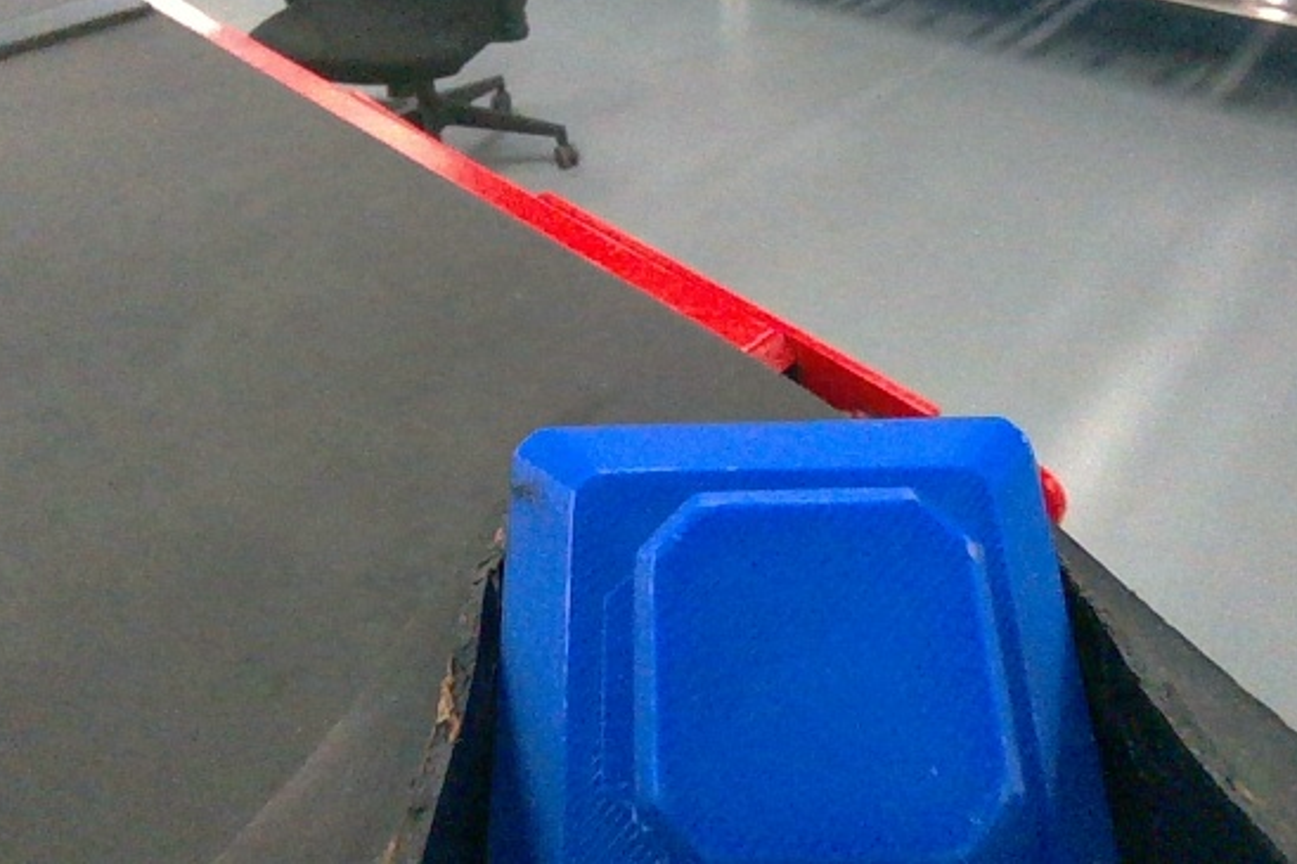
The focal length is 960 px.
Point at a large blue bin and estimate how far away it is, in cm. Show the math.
Pixel: (789, 637)
Opposite edges: (502, 641), (1070, 641)
Span in the image = 1070 - 502 = 568 px
True span ≈ 4.6 cm
Distance = focal length * true span / span in the image = 960 * 4.6 / 568 = 7.8 cm
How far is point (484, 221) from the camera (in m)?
0.670
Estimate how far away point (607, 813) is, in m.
0.068
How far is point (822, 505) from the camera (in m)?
0.076
